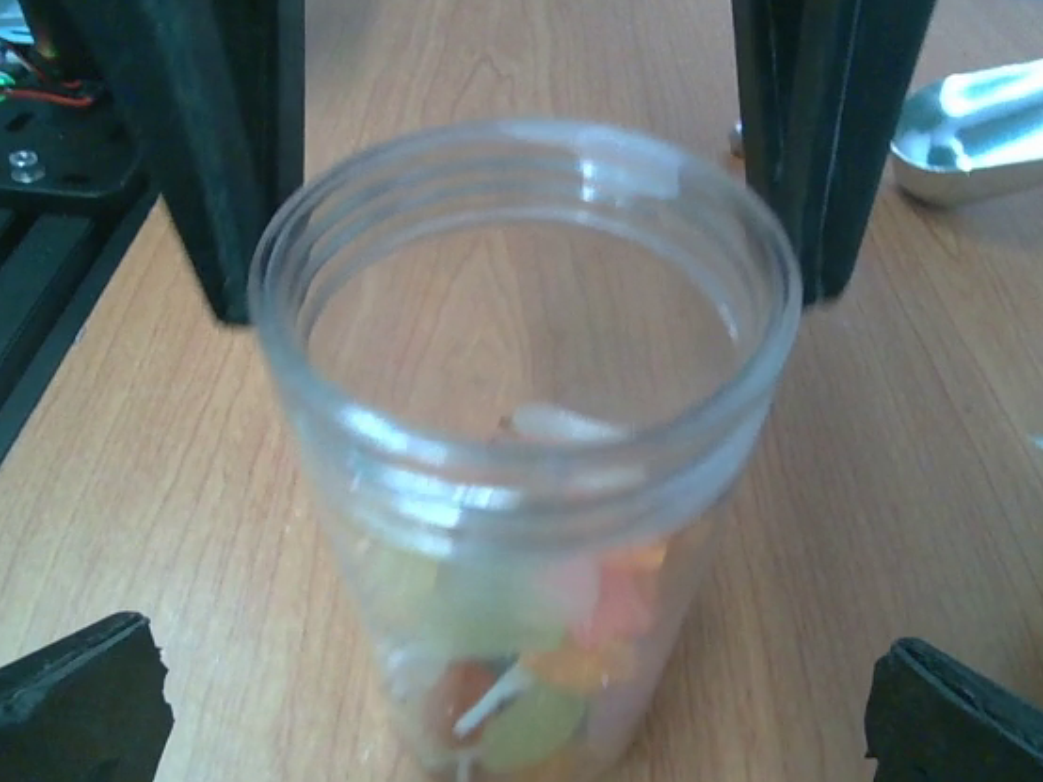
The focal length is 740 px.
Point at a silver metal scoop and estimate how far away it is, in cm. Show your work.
Pixel: (1011, 119)
Endpoints: (995, 68), (1017, 191)
Span in pixels = sqrt((1017 - 995)**2 + (191 - 68)**2) = 125 px
Physical span ~ 5.5 cm
Distance = focal length * physical span / span in pixels = 740 * 5.5 / 125 = 32.6 cm
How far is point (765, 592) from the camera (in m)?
0.200
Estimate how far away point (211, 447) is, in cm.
21.4
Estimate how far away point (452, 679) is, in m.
0.118
